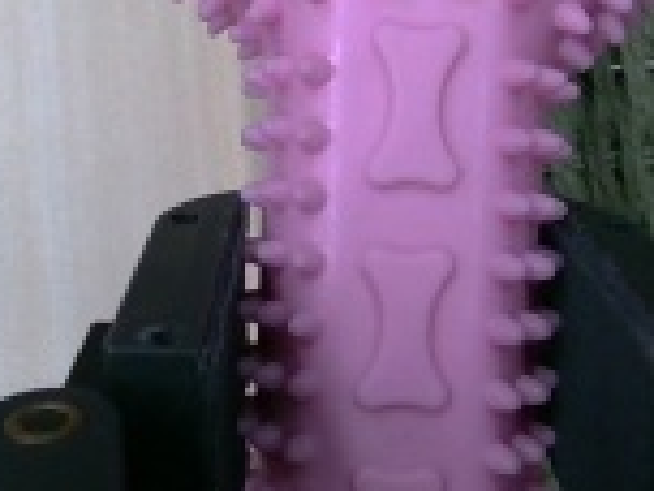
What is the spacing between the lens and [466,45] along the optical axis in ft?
0.236

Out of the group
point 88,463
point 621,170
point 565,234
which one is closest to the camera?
point 88,463

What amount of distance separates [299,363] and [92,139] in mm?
204

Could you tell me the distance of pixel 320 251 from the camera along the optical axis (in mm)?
73

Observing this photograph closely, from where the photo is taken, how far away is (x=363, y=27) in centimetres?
7.2

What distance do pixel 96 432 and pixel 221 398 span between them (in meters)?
0.011

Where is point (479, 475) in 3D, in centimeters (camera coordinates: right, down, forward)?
(1.2, 1.8, 7.4)

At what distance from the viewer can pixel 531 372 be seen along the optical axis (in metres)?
0.078

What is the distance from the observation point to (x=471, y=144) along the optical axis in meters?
0.072

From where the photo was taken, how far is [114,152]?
0.263 meters

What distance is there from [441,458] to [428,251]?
1.6 centimetres

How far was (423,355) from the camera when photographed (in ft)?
0.237

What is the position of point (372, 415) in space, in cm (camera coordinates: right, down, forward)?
(0.3, 1.3, 7.3)

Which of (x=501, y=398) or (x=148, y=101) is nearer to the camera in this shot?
(x=501, y=398)

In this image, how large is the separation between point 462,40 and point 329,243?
0.019 m

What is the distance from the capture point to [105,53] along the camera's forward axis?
0.265m

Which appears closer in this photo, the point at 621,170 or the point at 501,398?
the point at 501,398

